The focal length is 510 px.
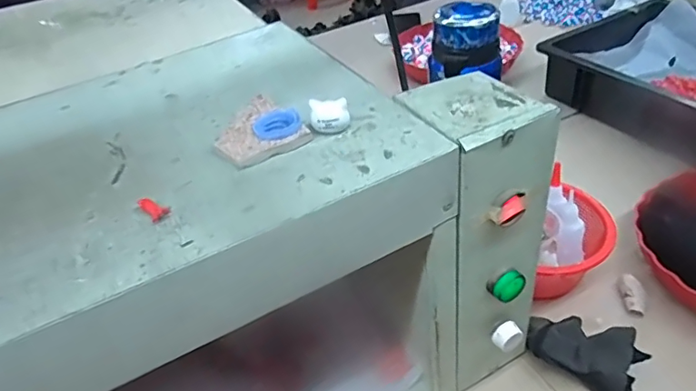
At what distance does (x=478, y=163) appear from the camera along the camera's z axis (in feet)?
1.080

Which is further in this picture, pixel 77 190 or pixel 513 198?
pixel 513 198

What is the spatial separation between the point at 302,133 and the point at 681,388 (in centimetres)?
43.5

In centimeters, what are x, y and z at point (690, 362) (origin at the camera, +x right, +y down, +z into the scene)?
(33.3, 16.2, 49.3)

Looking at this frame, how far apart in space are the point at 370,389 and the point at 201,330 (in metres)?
0.247

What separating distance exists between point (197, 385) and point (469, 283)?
0.901ft

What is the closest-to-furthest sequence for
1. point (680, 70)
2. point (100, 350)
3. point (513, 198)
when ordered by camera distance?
point (100, 350) → point (513, 198) → point (680, 70)

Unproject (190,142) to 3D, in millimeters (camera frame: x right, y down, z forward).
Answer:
(-109, -37, 350)

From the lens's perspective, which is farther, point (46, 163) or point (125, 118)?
point (125, 118)

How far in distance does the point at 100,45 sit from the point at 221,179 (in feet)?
1.038

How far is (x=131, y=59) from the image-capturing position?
48.7 centimetres

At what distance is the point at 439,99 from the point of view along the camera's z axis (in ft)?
1.181

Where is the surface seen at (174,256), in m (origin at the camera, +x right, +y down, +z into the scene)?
(-0.090, 0.032, 0.265)

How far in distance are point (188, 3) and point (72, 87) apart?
19.9 cm

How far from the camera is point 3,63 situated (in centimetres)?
51.3

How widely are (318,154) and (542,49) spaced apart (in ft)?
2.139

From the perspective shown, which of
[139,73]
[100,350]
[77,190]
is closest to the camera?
[100,350]

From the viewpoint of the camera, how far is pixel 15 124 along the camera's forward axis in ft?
1.320

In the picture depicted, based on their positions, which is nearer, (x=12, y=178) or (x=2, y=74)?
(x=12, y=178)

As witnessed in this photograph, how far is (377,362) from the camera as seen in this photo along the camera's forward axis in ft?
1.596

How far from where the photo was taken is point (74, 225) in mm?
291

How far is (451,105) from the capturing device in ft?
1.163

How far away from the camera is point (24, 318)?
0.242m
